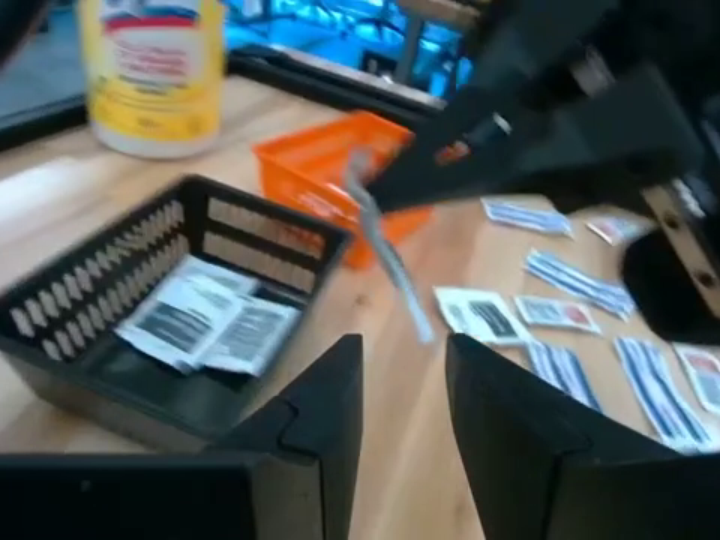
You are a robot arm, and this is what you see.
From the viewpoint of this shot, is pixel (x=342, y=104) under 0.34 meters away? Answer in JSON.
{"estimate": false}
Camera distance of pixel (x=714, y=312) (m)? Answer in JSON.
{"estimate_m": 0.14}
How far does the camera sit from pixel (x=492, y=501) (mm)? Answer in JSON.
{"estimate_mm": 79}
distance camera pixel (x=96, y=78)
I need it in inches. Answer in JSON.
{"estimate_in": 15}
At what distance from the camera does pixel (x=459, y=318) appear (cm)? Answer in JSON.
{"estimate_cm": 33}
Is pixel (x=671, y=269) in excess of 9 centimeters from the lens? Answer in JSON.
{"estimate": true}
